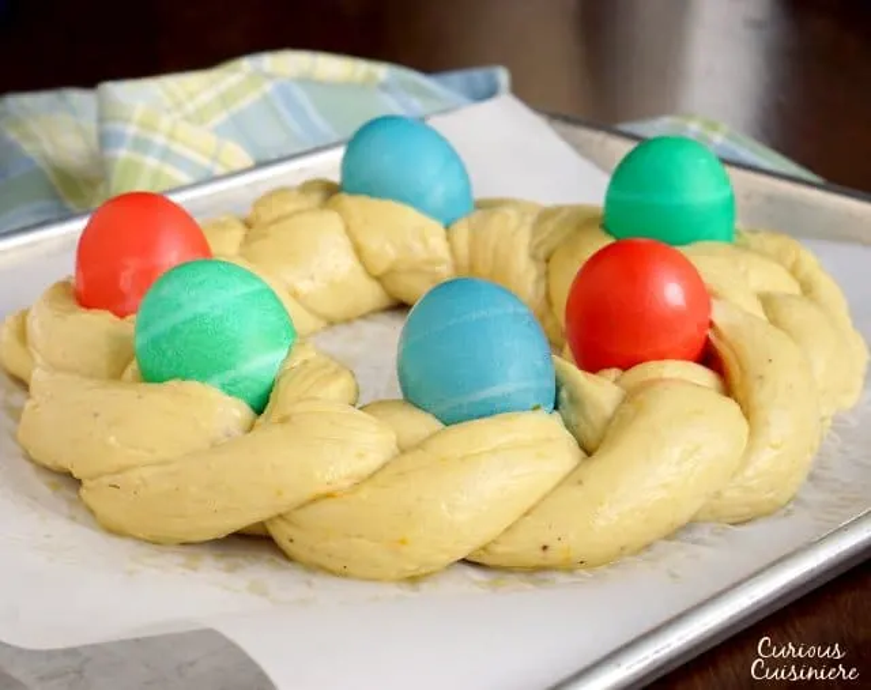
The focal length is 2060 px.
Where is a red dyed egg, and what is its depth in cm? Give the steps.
Position in the image: (637, 306)
Edge pixels: (566, 323), (707, 291)
Apparent size = sqrt((707 - 566)**2 + (323 - 291)**2) = 145 px
Real size ~ 4.3 cm
Depth = focal length * real size / apparent size = 2060 * 4.3 / 145 = 61.1 cm
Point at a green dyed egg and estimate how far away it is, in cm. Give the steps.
Position in the image: (214, 330)
Edge pixels: (139, 306), (287, 353)
Apparent size = sqrt((287 - 139)**2 + (353 - 306)**2) = 155 px
Real size ~ 4.6 cm
Depth = focal length * real size / apparent size = 2060 * 4.6 / 155 = 61.1 cm
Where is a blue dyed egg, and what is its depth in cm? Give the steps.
Position in the image: (474, 354)
Edge pixels: (403, 331), (554, 379)
Apparent size = sqrt((554 - 403)**2 + (379 - 331)**2) = 158 px
Real size ~ 4.5 cm
Depth = focal length * real size / apparent size = 2060 * 4.5 / 158 = 58.7 cm
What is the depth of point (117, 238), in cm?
64.4
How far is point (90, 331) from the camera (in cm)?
63.6
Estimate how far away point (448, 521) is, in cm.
55.3
